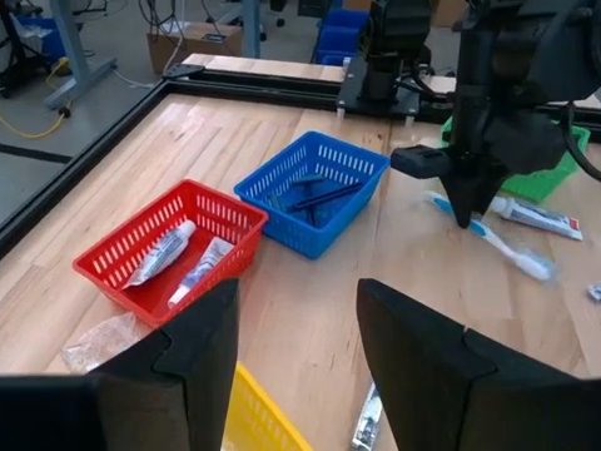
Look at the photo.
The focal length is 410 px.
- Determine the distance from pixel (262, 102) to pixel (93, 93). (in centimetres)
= 231.2
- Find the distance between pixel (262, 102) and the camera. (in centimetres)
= 67.7
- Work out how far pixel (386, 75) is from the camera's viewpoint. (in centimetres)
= 61.5
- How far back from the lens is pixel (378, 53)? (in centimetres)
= 59.7
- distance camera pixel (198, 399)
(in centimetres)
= 6.6
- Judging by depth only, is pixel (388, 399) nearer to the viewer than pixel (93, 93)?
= yes
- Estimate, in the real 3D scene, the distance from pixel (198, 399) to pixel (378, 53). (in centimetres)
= 61.3
